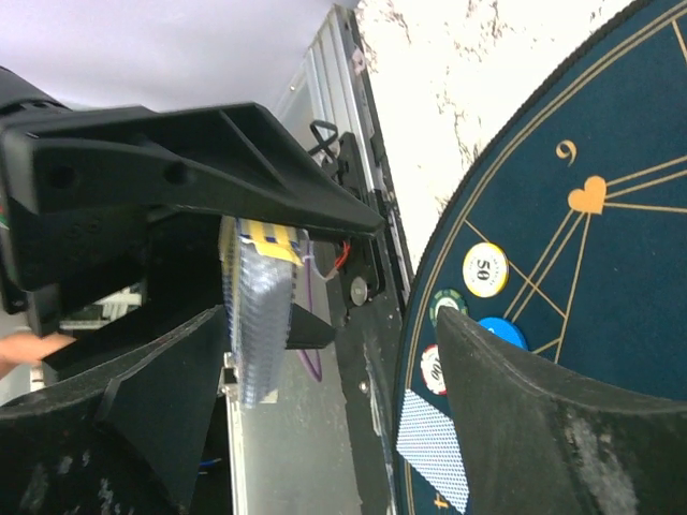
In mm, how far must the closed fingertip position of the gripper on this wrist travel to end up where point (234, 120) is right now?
94

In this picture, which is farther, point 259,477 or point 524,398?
point 259,477

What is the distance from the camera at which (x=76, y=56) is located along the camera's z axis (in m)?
0.55

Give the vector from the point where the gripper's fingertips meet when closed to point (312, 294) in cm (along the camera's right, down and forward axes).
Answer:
(-3.9, 2.5, 40.9)

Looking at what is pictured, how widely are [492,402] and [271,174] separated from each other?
116 mm

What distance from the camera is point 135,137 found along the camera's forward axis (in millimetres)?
139

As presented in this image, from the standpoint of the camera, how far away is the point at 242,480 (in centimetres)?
75.3

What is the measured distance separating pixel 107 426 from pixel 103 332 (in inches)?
4.66

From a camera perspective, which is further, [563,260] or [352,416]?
[352,416]

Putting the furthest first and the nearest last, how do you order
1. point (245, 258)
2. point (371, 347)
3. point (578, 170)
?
point (371, 347)
point (578, 170)
point (245, 258)

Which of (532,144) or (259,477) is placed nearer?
(532,144)

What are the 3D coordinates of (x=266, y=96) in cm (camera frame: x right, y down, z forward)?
(-13.1, -26.8, 68.2)

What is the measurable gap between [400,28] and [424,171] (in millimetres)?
163

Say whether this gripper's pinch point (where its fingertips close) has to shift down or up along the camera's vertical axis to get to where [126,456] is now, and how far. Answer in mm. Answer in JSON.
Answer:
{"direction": "down", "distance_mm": 19}

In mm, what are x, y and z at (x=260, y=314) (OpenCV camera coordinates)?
(-28, 17, 135)

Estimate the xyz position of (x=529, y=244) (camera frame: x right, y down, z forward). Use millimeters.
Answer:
(123, -11, 283)

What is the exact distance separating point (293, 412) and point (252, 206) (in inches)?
19.48

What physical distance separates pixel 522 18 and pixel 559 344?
23.3 cm

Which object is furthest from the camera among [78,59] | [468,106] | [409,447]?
[78,59]

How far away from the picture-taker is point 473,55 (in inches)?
13.44

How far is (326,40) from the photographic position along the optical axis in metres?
0.57

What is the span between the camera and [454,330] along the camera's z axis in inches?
4.76

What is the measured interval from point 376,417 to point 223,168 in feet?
1.09

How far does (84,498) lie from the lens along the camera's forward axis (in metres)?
0.07

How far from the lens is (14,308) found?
15.6 cm

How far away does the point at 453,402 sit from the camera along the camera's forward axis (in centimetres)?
12.4

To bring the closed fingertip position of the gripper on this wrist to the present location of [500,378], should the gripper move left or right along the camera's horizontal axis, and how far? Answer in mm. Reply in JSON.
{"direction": "right", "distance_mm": 37}
